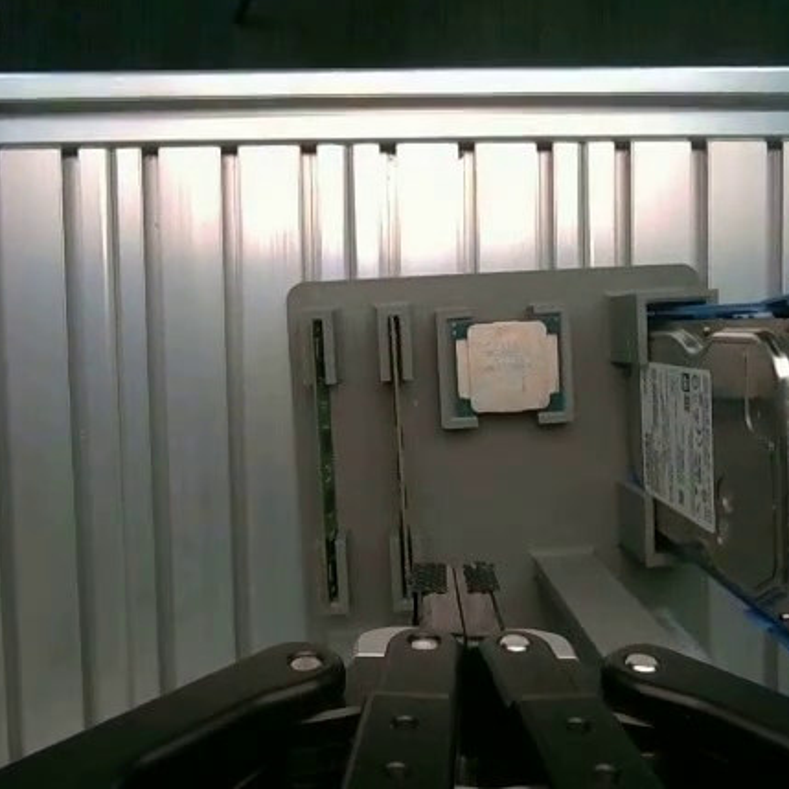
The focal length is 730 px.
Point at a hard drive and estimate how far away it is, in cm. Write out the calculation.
Location: (749, 477)
Opposite edges: (749, 315), (753, 605)
Size in the image = √((753 − 749)² + (605 − 315)²) = 290 px
Real size ≈ 9.9 cm
Distance from the camera = focal length × real size ÷ size in the image = 730 × 9.9 ÷ 290 = 24.9 cm
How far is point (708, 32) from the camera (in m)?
1.213
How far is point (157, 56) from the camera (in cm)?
118.2
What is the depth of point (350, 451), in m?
0.361
